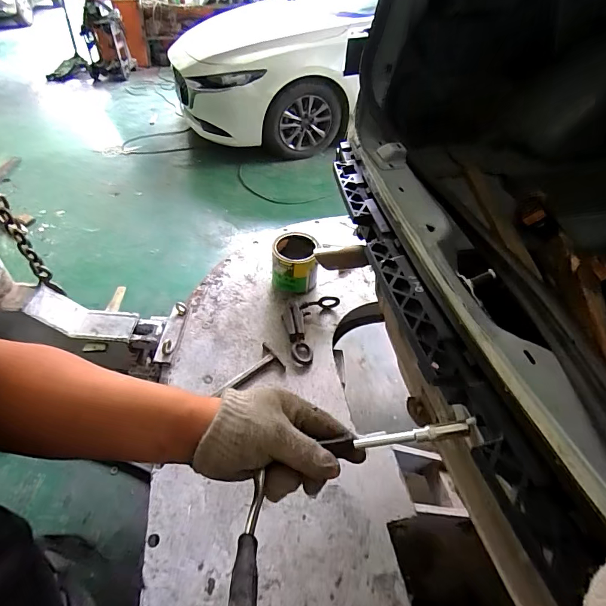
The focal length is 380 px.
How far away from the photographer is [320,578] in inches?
32.25

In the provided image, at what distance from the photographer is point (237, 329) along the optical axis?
1189 millimetres

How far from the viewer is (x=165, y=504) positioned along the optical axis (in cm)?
87.0

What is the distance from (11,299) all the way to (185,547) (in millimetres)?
803

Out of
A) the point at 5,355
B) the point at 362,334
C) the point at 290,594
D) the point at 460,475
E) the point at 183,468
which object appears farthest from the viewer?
the point at 362,334

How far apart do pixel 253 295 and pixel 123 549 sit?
34.50 inches

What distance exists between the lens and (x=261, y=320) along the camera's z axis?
1232 mm

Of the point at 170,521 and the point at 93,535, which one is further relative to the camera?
the point at 93,535

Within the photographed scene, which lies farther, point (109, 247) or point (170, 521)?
point (109, 247)

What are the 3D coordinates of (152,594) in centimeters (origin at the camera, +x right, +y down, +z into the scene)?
(-28.9, 53.4, 77.7)

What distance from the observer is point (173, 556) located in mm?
817

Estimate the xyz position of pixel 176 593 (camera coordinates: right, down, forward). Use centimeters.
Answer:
(-24.5, 53.4, 78.2)

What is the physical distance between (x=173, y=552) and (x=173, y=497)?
0.096 m

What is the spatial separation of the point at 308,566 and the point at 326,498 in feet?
0.398

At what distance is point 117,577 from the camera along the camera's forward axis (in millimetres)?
1206

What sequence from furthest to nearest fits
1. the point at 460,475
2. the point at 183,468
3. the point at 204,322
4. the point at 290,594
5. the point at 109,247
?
the point at 109,247, the point at 204,322, the point at 183,468, the point at 290,594, the point at 460,475

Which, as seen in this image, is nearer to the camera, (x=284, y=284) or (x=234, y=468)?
(x=234, y=468)

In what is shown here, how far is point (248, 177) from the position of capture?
8.801 ft

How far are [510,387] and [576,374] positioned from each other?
5.6 cm

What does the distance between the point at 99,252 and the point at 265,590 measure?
6.357ft

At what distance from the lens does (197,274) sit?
2090 mm

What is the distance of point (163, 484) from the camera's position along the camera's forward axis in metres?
0.887

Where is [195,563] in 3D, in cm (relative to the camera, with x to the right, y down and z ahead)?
(-21.8, 50.0, 81.3)
